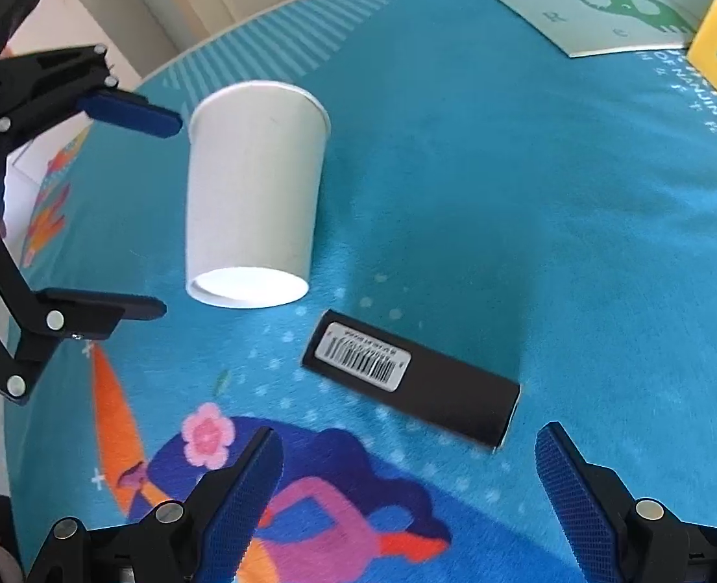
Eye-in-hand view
How far off is pixel (593,493) from pixel (598,511)? [millimeters] Leave out the unit.
Answer:
6
Does pixel (642,483) lie farther from the camera than pixel (598,511)? True or false?
Answer:
True.
what depth is pixel (210,411) at
[millimeters] Leave out the unit.
Answer:
173
How far is pixel (417,292) from me, looking through this camera? [millimeters] Leave out the unit.
Answer:
167
Any idea how far pixel (210,411) is from pixel (417,292)? [millimeters] Leave out the unit.
Answer:
111
Measured from the camera, is pixel (593,493) farther than pixel (462,371)? True or false?
Answer:
False.
How far from the camera would you say pixel (469,65) is? [millimeters] Leave out the unit.
Answer:
217
